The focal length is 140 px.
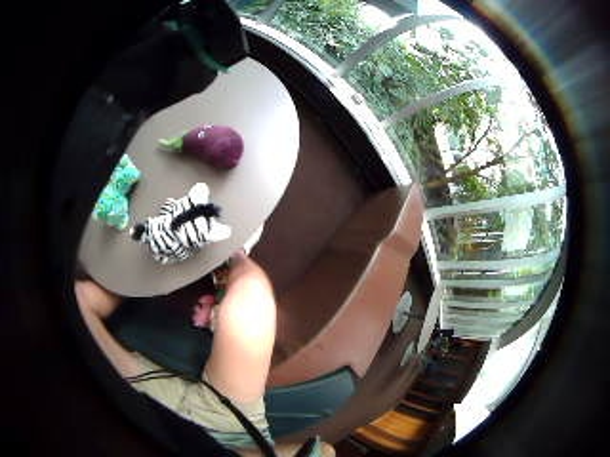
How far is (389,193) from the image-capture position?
41.02 inches

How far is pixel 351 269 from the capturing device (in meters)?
0.636

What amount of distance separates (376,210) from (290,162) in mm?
790

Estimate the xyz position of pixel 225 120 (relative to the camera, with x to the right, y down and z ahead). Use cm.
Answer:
(-22.4, -26.6, 29.8)

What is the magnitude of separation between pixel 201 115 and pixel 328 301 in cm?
77.3

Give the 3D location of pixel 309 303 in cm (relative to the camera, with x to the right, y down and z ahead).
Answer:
(0.0, 38.6, 60.6)

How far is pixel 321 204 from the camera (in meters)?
1.070

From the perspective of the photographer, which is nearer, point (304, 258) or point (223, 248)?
point (223, 248)

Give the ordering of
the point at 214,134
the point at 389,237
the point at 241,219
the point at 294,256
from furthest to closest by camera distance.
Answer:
the point at 294,256 > the point at 389,237 > the point at 241,219 > the point at 214,134

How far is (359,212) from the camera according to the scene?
1156 millimetres

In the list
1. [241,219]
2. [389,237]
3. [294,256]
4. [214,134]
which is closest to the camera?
[214,134]

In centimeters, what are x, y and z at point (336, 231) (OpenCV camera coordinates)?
(20.9, 8.7, 111.6)

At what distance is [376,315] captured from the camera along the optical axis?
0.587 metres

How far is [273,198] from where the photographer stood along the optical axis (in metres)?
0.358

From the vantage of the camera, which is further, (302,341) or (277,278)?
(277,278)

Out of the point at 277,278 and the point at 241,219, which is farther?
the point at 277,278

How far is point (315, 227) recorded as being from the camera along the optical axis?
102.2 cm

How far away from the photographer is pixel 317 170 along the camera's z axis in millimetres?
1093

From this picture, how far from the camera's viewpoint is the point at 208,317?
22.09 inches

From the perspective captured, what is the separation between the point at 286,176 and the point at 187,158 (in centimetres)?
25.8

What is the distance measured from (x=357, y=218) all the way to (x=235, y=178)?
94.3 centimetres

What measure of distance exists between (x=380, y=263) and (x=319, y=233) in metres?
0.501

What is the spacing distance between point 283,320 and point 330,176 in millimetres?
1059
